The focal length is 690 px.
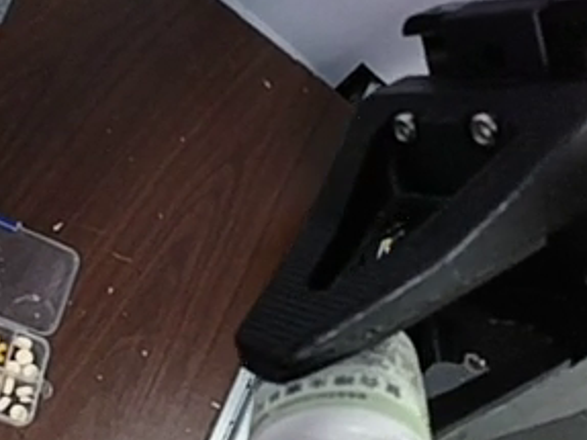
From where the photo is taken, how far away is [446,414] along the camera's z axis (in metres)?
0.13

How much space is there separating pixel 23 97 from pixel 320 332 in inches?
20.38

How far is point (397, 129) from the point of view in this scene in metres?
0.15

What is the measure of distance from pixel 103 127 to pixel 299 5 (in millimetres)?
327

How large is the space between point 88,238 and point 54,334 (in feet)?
0.29

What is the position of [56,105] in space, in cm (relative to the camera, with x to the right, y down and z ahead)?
(-20.8, -9.6, 57.1)

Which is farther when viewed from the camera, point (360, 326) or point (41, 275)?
point (41, 275)

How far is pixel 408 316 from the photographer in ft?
0.37

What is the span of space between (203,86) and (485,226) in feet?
1.96

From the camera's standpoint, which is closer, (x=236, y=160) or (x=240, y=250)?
(x=240, y=250)

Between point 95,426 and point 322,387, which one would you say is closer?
point 322,387

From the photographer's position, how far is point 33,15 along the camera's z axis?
23.54 inches

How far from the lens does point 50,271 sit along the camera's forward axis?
0.47 metres

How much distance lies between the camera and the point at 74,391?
1.535 ft

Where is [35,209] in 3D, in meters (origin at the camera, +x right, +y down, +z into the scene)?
(-0.202, -0.005, 0.516)

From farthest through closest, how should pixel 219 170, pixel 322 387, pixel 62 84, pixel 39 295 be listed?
pixel 219 170, pixel 62 84, pixel 39 295, pixel 322 387

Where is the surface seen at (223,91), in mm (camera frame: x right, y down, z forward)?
(-72, -132, 696)

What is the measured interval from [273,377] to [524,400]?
53 millimetres

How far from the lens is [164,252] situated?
0.57 meters

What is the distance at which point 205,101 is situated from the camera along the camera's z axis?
0.67 meters

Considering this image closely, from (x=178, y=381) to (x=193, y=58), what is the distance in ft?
1.11

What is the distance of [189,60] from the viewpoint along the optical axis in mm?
690

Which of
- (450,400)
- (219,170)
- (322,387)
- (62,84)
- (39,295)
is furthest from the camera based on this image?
(219,170)
